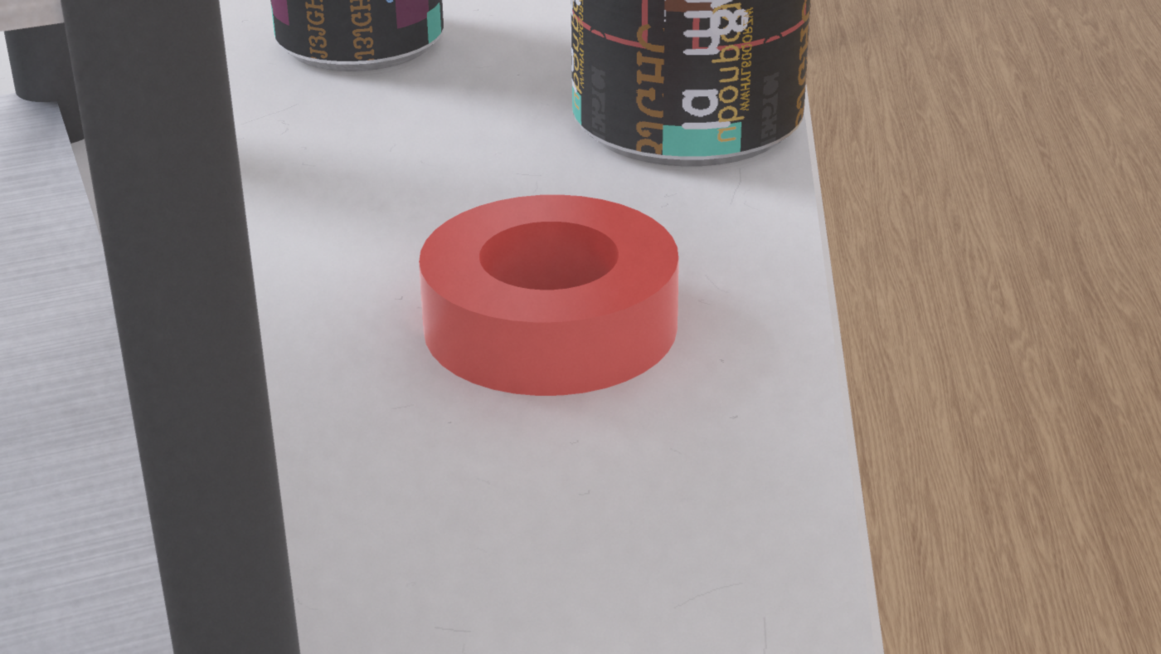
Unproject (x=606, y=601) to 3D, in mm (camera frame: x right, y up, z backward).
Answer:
(5, -51, -336)

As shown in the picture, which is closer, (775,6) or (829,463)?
(829,463)

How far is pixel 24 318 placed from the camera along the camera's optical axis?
0.400 m

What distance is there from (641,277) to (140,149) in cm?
18.0

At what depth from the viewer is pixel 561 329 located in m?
0.386

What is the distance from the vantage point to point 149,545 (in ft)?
1.085

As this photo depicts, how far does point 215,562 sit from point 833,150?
1.976 m

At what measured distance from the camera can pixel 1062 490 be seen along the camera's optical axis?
1.609m

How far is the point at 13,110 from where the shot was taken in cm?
49.4

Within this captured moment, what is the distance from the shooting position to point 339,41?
53.9 centimetres

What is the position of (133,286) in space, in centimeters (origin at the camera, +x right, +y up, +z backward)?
(-6.2, 0.6, -24.9)

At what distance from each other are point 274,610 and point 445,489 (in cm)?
8.6

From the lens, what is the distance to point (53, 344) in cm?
39.1

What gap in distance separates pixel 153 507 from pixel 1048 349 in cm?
162.6

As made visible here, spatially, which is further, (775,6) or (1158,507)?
(1158,507)

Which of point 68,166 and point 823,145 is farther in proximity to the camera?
point 823,145

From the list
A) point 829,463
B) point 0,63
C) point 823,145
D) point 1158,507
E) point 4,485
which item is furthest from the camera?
point 823,145

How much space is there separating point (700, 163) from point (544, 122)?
0.053 meters

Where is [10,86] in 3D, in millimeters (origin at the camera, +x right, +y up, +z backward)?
(-172, 72, -541)

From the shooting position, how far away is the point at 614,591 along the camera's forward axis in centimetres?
33.9

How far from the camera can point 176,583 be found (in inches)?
10.95

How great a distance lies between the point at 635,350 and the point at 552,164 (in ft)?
0.356

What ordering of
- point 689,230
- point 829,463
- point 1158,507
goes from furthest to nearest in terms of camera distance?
point 1158,507, point 689,230, point 829,463
